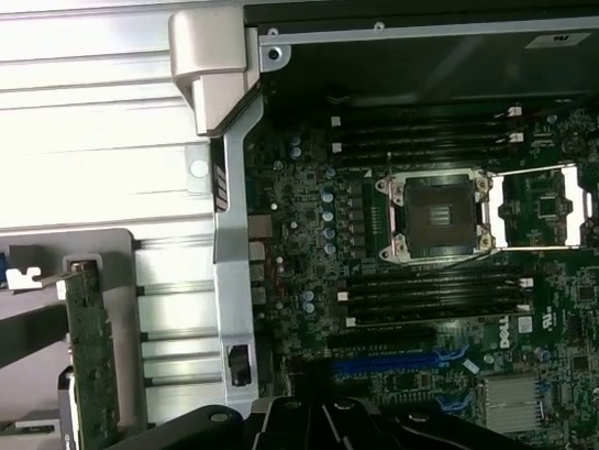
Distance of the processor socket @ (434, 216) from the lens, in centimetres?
35.5 cm
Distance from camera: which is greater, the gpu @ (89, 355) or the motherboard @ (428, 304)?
the motherboard
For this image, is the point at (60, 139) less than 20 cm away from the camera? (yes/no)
no
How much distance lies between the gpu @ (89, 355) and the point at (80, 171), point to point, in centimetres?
15.7 cm
